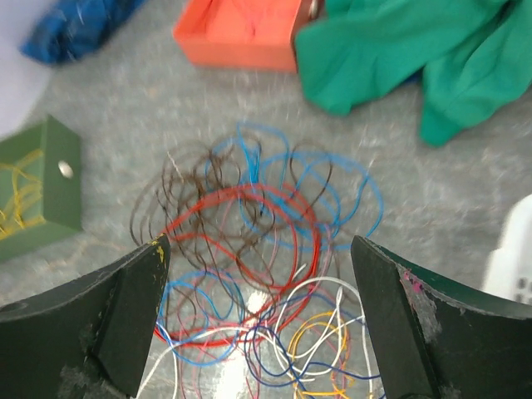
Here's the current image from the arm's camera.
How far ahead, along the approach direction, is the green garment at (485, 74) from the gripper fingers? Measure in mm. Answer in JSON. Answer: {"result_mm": 234}
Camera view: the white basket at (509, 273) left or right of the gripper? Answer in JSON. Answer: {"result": "right"}
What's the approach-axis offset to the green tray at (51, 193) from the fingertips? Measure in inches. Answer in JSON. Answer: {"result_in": 8.5}
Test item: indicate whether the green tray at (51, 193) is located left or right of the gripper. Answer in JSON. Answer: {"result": "left"}
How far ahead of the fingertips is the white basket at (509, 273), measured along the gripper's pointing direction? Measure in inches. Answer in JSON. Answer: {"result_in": 1.0}
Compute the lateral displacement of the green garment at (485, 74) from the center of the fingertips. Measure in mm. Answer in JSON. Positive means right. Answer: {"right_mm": 233}
